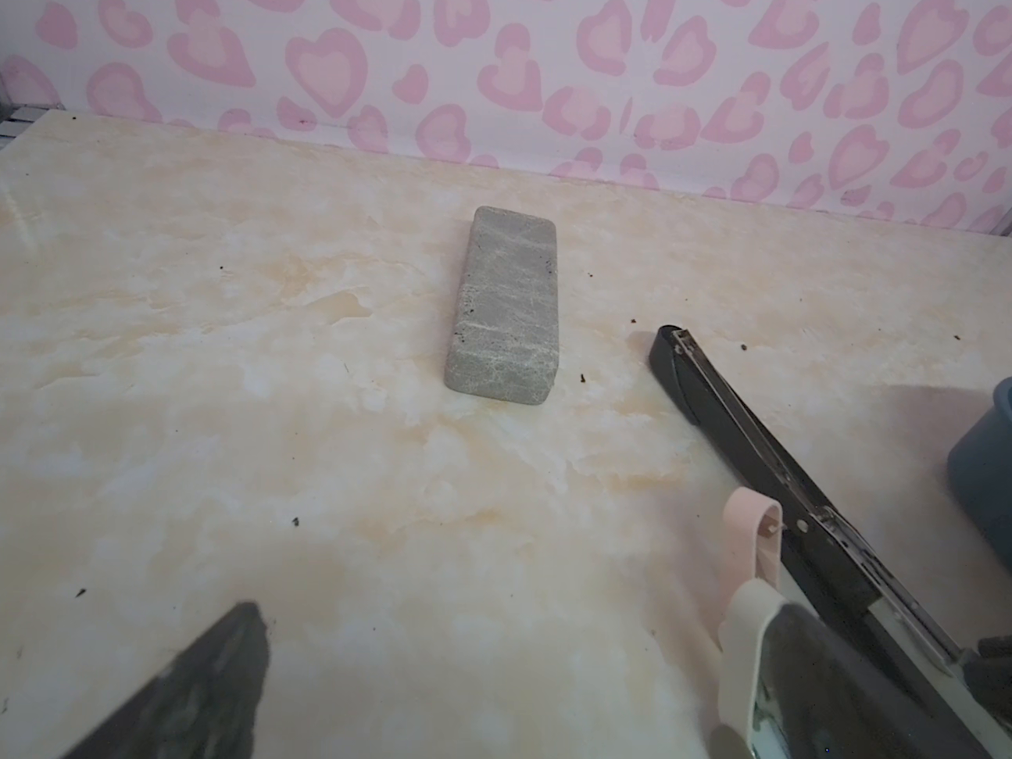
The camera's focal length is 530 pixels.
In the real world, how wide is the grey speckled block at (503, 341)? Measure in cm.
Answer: roughly 6.4 centimeters
